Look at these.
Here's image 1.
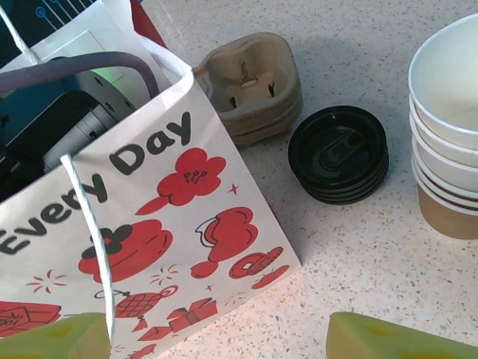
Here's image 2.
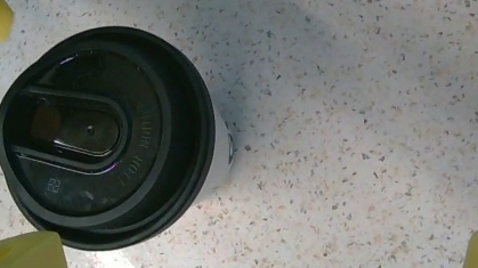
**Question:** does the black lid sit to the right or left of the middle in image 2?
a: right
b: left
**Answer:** b

